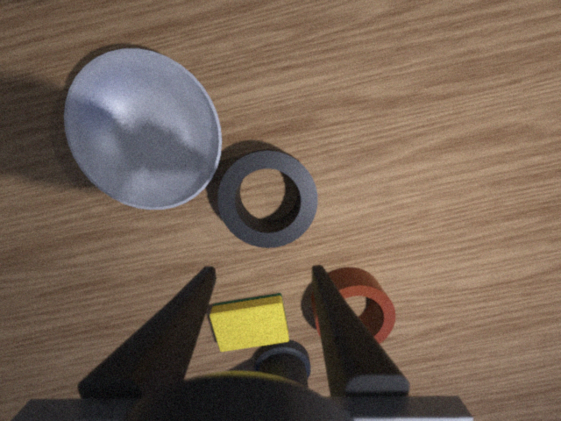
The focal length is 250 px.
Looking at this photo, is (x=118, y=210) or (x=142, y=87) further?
(x=118, y=210)

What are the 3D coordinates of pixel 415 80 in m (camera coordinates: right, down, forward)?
(0.160, -0.155, 0.302)

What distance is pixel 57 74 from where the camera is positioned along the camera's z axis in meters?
0.29

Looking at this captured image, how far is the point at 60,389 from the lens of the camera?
423mm

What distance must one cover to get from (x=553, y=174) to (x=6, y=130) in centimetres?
69.7

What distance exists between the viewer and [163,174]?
32.1cm

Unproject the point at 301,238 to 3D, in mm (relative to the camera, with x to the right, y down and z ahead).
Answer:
(29, 39, 356)

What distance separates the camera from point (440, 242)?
0.36 meters

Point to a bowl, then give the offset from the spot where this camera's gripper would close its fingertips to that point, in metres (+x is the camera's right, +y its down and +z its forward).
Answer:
[142,129], offset (-0.158, -0.131, 0.173)

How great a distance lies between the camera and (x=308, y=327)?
0.40 m

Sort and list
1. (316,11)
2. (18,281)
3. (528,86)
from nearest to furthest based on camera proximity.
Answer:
(316,11) < (528,86) < (18,281)

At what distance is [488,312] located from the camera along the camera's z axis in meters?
0.40

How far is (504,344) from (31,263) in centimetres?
73.4

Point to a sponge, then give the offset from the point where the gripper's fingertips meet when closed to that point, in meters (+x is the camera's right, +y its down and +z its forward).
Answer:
(250, 322), offset (-0.034, 0.126, 0.226)

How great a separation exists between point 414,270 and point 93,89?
18.24 inches

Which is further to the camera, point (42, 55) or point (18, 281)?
point (18, 281)

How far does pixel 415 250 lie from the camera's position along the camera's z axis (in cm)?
36.5

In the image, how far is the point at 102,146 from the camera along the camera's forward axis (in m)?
0.30

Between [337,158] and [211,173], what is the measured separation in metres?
0.16
